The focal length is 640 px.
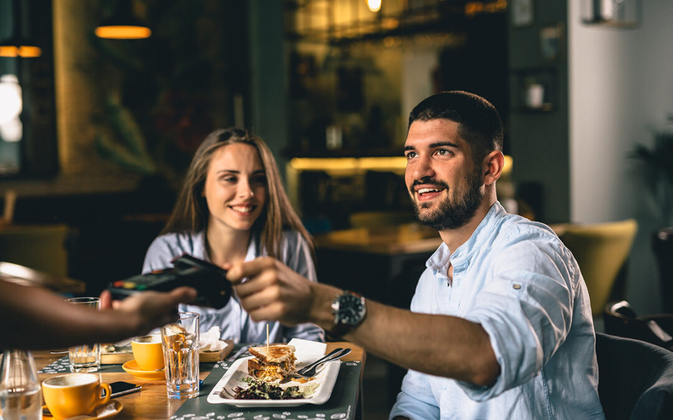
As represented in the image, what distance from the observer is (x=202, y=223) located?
254 cm

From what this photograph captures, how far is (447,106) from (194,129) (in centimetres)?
678

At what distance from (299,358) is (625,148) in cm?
454

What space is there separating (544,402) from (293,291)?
0.63m

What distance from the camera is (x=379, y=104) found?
9273mm

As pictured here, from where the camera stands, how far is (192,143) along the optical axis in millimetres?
7945

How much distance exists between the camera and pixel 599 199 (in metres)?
5.22

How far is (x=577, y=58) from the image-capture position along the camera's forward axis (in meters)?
5.03

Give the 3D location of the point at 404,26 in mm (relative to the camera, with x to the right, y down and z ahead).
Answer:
(808, -2178, 7605)

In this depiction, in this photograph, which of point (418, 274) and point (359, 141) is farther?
point (359, 141)

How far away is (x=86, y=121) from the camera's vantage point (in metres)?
7.10

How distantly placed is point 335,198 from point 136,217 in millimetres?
2683

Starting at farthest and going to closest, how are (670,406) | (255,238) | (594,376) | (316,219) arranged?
(316,219), (255,238), (594,376), (670,406)

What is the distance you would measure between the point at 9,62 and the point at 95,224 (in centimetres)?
186

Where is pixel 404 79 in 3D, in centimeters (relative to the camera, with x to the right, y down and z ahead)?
(93, -180, 885)

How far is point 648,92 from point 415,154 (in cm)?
468

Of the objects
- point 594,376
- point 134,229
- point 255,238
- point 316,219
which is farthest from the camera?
point 134,229

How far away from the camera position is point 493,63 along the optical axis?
7117 millimetres

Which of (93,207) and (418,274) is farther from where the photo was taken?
(93,207)

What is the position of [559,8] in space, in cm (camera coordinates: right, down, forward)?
(174, -158, 502)

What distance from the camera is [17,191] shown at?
6.64 metres

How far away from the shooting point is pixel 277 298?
1.04 m

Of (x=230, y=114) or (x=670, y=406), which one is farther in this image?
(x=230, y=114)
